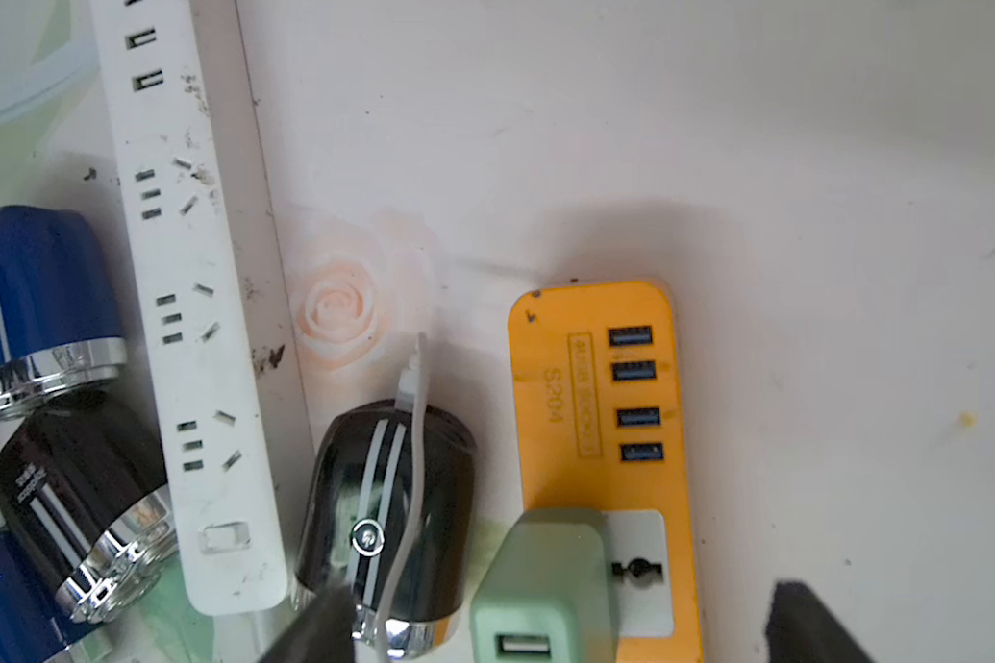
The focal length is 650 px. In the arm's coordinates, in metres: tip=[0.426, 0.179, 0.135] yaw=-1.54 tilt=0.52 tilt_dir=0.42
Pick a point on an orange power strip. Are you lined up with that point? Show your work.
Orange power strip: at (584, 400)
Spot straight below the gripper: (636, 431)
Gap right in the image ~ -0.016 m
Gap up in the image ~ 0.007 m
Image right, in the arm's axes = (cos(yaw), sin(yaw)) = (cos(-1.54), sin(-1.54)) = (0.031, -1.000)
Image up, in the arm's axes = (-sin(yaw), cos(yaw)) = (1.000, 0.031)
Move = gap right * image right + gap up * image up = -0.016 * (0.031, -1.000) + 0.007 * (1.000, 0.031) = (0.007, 0.016) m
New position = tip + move = (0.426, 0.179) + (0.007, 0.016) = (0.433, 0.195) m
Length of the move = sqrt(0.007**2 + 0.016**2) = 0.017 m
Lined up (within 0.02 m)? 0.017 < 0.02, so yes
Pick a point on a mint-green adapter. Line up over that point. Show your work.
Mint-green adapter: at (545, 599)
Spot straight below the gripper: (636, 431)
Gap right in the image ~ -0.016 m
Gap up in the image ~ -0.025 m
Image right, in the arm's axes = (cos(yaw), sin(yaw)) = (cos(-1.54), sin(-1.54)) = (0.031, -1.000)
Image up, in the arm's axes = (-sin(yaw), cos(yaw)) = (1.000, 0.031)
Move = gap right * image right + gap up * image up = -0.016 * (0.031, -1.000) + (-0.025) * (1.000, 0.031) = (-0.025, 0.015) m
New position = tip + move = (0.426, 0.179) + (-0.025, 0.015) = (0.401, 0.194) m
Length of the move = sqrt((-0.025)**2 + 0.015**2) = 0.029 m
Lined up before the move (within 0.02 m)? 0.029 >= 0.02, so no
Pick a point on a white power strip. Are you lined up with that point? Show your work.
White power strip: at (186, 260)
Spot straight below the gripper: (636, 431)
Gap right in the image ~ -0.159 m
Gap up in the image ~ 0.045 m
Image right, in the arm's axes = (cos(yaw), sin(yaw)) = (cos(-1.54), sin(-1.54)) = (0.031, -1.000)
Image up, in the arm's axes = (-sin(yaw), cos(yaw)) = (1.000, 0.031)
Move = gap right * image right + gap up * image up = -0.159 * (0.031, -1.000) + 0.045 * (1.000, 0.031) = (0.040, 0.160) m
New position = tip + move = (0.426, 0.179) + (0.040, 0.160) = (0.466, 0.339) m
Length of the move = sqrt(0.040**2 + 0.160**2) = 0.165 m
Lined up (within 0.02 m)? 0.165 >= 0.02, so no
